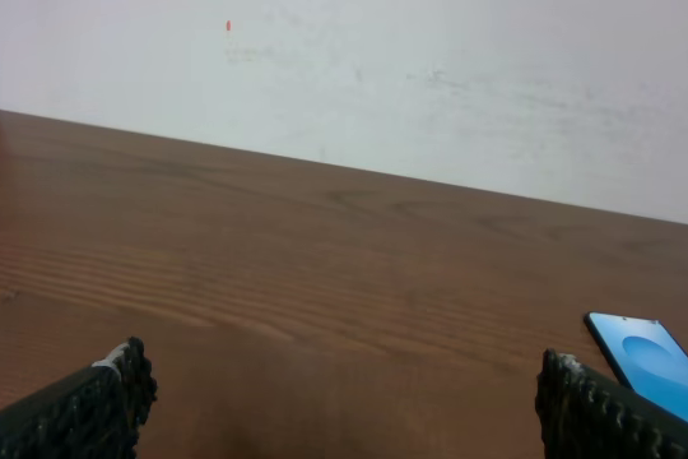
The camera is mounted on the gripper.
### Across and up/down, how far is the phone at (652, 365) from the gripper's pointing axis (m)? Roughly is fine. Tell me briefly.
Move the gripper 0.25 meters right and 0.18 meters down.

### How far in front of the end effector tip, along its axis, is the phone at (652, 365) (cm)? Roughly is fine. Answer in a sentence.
Moving straight along its axis, the tool tip reaches the level of the phone at (652, 365) after 19 centimeters.

